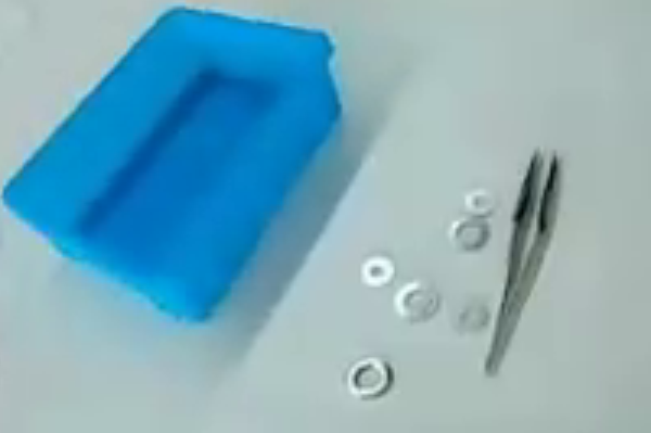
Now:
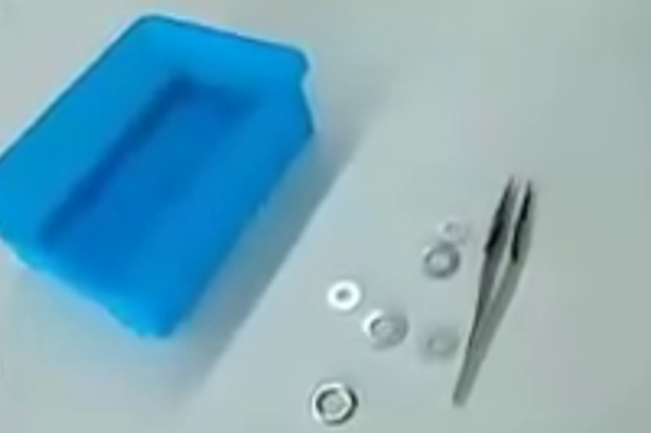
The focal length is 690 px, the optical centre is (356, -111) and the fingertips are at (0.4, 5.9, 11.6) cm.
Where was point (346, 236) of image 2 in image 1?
[377, 213]
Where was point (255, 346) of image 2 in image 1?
[291, 325]
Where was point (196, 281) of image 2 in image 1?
[231, 264]
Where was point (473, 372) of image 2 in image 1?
[505, 342]
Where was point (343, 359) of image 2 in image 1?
[378, 334]
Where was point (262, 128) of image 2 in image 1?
[290, 113]
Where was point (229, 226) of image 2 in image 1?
[261, 209]
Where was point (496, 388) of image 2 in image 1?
[527, 359]
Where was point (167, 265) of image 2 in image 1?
[202, 250]
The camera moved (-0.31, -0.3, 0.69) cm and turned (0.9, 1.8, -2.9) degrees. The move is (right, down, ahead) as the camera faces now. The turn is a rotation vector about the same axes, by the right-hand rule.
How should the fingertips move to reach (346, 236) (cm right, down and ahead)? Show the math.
Match in image 1: (377, 213)
Lens distortion: too large to triangulate
Depth by eye: about 30.4 cm
Right of the camera: about -0.5 cm
Down from the camera: about 16.8 cm
Offset = (right, down, depth) - fingertips = (-0.5, 16.8, 30.4) - (0.4, 5.9, 11.6) = (-0.9, 10.9, 18.8) cm
Between the fingers? no
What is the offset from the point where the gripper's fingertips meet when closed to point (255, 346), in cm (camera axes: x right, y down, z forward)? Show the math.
Match in image 1: (291, 325)
Lens distortion: too large to triangulate
Depth by eye: about 25.4 cm
Right of the camera: about -4.5 cm
Down from the camera: about 20.2 cm
Offset = (right, down, depth) - fingertips = (-4.5, 20.2, 25.4) - (0.4, 5.9, 11.6) = (-4.9, 14.3, 13.8) cm
Between the fingers? no
